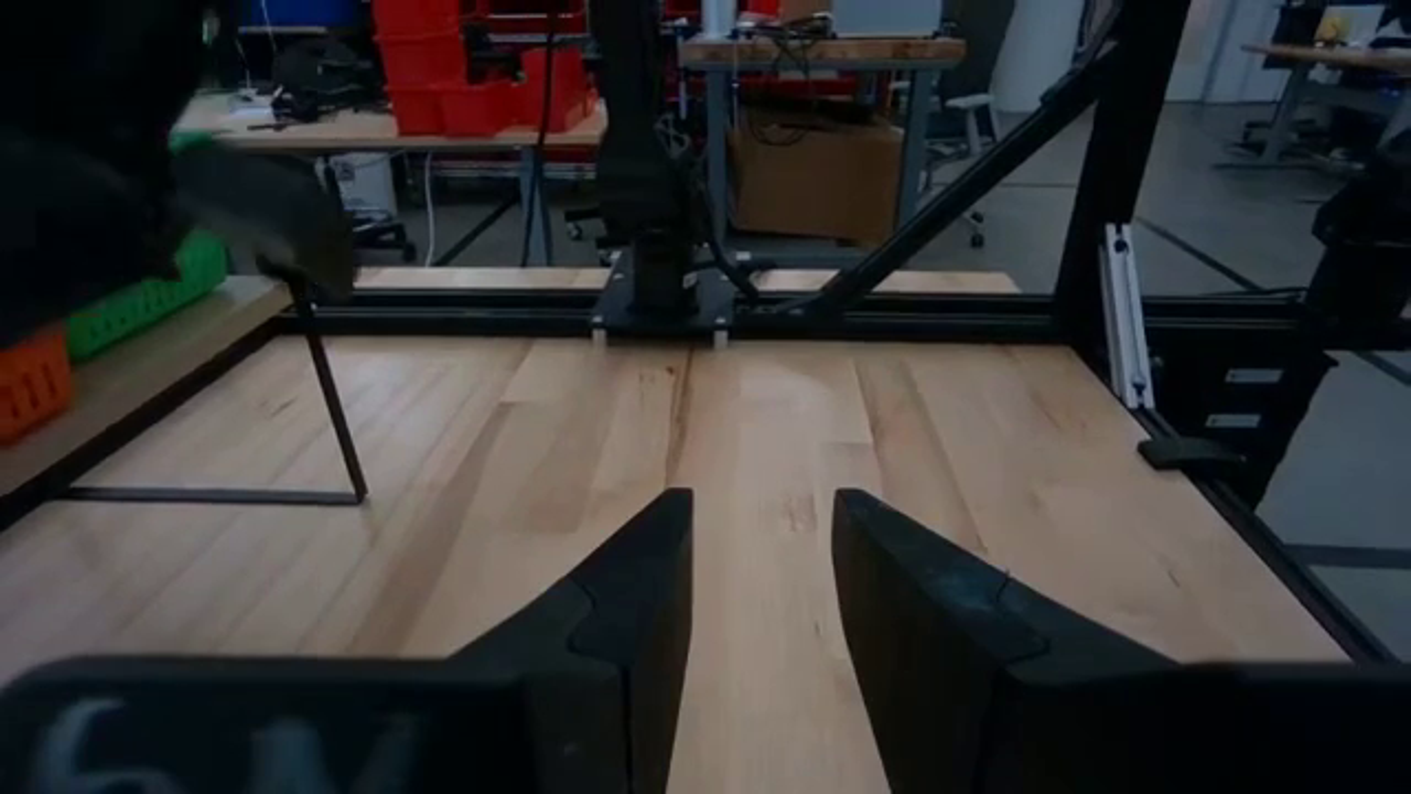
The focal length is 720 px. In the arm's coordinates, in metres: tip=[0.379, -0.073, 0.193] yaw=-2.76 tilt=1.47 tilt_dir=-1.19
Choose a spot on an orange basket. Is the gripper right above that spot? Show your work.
Orange basket: pixel (36, 378)
Where the gripper would land: below the picture
Error right in the picture ≈ -0.241 m
Error up in the picture ≈ 0.132 m
Picture right, in the arm's axes = (cos(yaw), sin(yaw)) = (cos(-2.76), sin(-2.76)) = (-0.928, -0.372)
Picture up, in the arm's axes = (-sin(yaw), cos(yaw)) = (0.372, -0.928)
Move = error right * picture right + error up * picture up = -0.241 * (-0.928, -0.372) + 0.132 * (0.372, -0.928) = (0.273, -0.033) m
Goal = tip + move = (0.379, -0.073) + (0.273, -0.033) = (0.652, -0.106) m
Distance to move = sqrt(0.273^2 + (-0.033)^2) = 0.275 m
Lined up (within 0.02 m)? 0.275 >= 0.02, so no
